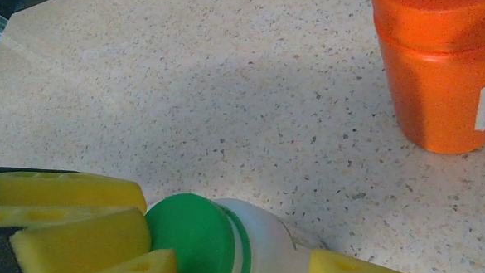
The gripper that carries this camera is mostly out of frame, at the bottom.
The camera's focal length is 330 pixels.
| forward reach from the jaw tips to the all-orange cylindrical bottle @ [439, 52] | 0.036 meters |
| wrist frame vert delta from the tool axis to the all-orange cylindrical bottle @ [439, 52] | 0.054 meters up |
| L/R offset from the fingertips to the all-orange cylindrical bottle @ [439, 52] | 0.062 meters right |
